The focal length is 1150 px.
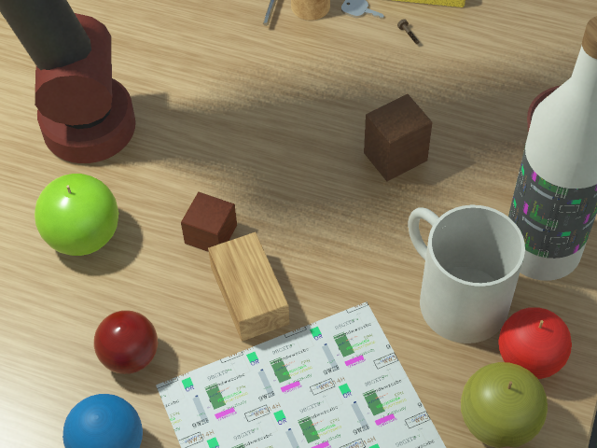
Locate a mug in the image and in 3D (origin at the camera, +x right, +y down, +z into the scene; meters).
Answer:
[468, 258], at (0.160, 0.032, 1.076)

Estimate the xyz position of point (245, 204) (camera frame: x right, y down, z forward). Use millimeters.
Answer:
(-52, -19, 1139)

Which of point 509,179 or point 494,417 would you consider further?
point 509,179

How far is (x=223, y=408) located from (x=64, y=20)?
1.244 ft

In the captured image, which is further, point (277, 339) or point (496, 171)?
point (496, 171)

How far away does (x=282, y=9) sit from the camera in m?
1.28

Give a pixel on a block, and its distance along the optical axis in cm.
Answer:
(249, 286), 104.4 cm

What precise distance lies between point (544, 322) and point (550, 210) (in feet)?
0.32

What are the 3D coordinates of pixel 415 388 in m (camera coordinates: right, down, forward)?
(0.105, 0.147, 1.025)

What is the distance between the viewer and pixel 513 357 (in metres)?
1.00

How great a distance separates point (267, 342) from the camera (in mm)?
1053

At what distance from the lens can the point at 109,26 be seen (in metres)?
1.27

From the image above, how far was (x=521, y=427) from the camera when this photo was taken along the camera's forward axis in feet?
3.10

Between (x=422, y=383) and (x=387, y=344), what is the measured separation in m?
0.05

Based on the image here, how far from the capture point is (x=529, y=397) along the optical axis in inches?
37.36

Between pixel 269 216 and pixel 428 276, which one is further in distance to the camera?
pixel 269 216

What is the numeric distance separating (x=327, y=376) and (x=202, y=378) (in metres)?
0.11

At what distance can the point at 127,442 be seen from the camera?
0.95 m

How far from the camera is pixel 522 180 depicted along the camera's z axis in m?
1.00
